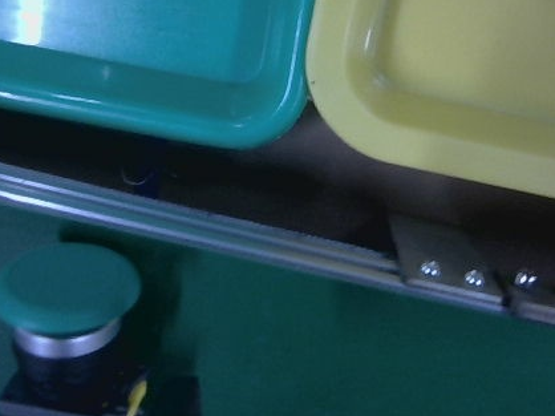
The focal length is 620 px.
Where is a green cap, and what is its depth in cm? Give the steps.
Location: (63, 290)
Edges: (64, 243), (64, 335)
Size in pixels = 335 - 243 = 92 px
True size ≈ 2.8 cm
Depth = focal length · true size / size in pixels = 620 · 2.8 / 92 = 18.9 cm
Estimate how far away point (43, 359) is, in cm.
17.8
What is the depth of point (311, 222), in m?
0.26
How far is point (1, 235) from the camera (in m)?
0.19
